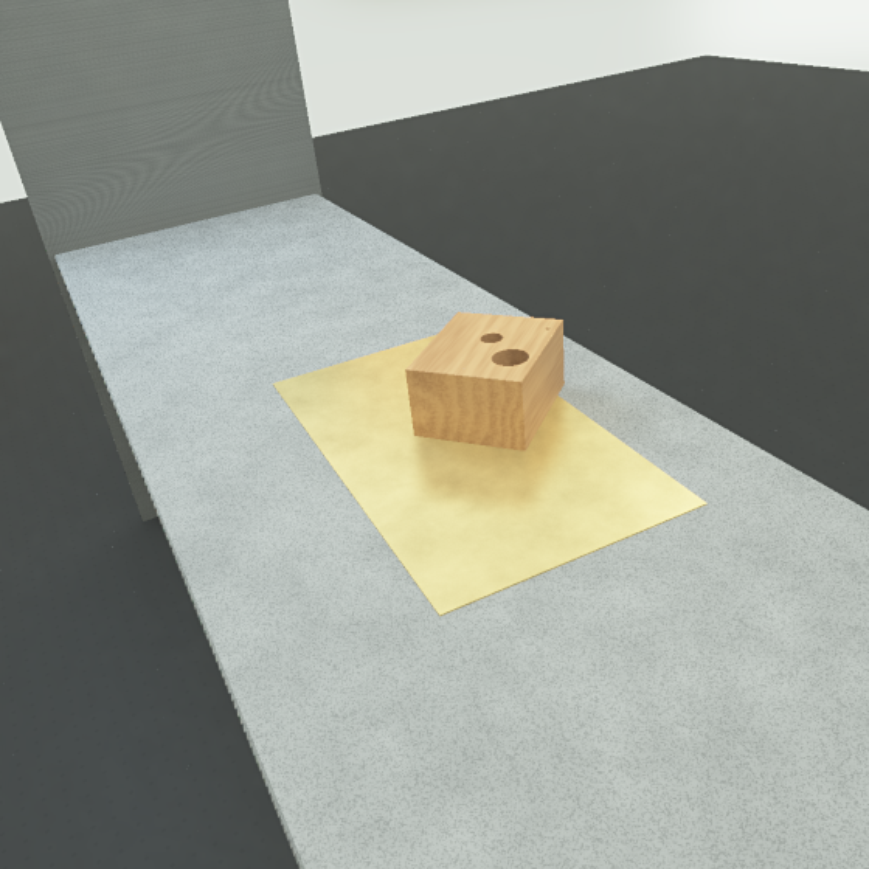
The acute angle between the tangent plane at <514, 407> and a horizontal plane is 90°.
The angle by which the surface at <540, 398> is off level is 90°.
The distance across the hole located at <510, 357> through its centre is 4 centimeters.
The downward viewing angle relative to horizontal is 31°.
